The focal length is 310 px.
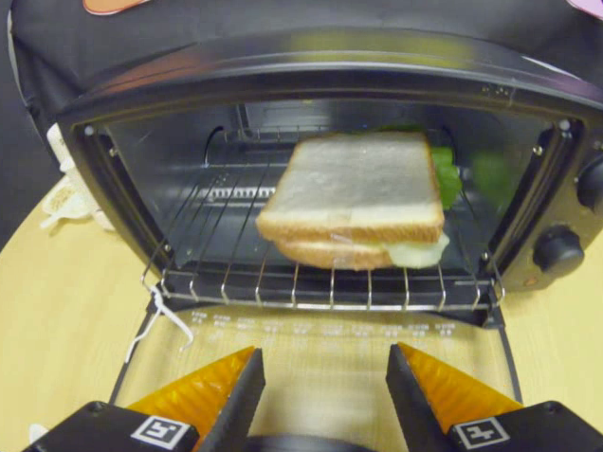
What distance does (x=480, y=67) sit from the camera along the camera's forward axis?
0.093 m

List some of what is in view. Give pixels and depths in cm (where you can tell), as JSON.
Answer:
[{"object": "black toaster oven", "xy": [569, 129], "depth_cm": 9.0}, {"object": "round wooden table", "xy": [38, 314]}, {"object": "wire rack", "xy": [228, 264]}, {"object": "glass door", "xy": [321, 341]}]

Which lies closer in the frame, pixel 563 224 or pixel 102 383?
pixel 563 224

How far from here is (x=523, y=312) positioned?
0.204 metres

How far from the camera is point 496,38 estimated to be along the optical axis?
0.382 m

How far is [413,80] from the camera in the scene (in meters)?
0.090

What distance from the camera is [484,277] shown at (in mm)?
182

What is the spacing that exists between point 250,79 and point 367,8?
49.9 cm

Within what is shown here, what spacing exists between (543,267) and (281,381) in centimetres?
19.9

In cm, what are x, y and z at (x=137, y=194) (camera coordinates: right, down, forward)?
(-11.1, -2.4, 18.5)

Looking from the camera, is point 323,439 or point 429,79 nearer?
point 429,79

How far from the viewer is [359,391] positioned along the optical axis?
0.582ft

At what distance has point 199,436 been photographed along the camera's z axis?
0.068 m

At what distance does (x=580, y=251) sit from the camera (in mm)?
129

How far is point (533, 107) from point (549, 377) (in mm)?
231

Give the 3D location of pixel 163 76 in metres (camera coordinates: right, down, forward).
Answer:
(-0.064, -0.077, 0.111)

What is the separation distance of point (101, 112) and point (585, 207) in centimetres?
26.5

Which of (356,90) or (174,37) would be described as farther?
(174,37)
